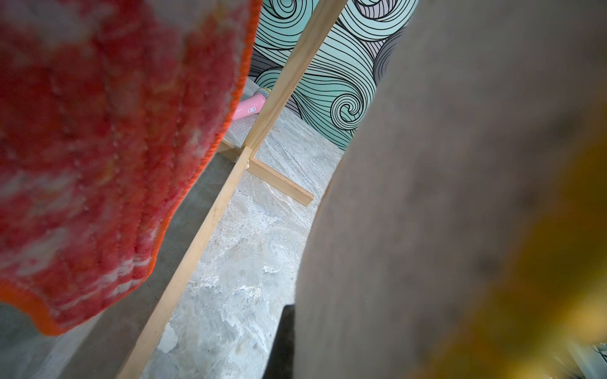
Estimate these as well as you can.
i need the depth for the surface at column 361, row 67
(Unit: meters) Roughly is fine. The surface at column 361, row 67 lies at roughly 0.59 m from the camera.
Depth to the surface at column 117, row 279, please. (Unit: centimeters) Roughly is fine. The depth of the surface at column 117, row 279 is 11 cm.
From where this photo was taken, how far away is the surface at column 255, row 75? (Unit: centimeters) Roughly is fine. The camera is separated from the surface at column 255, row 75 by 63 cm.
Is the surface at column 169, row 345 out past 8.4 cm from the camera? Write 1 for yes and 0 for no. 1
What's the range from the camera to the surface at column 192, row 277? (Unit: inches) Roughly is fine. The surface at column 192, row 277 lies at roughly 9 in from the camera.
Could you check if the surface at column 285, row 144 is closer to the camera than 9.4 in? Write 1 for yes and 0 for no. 0
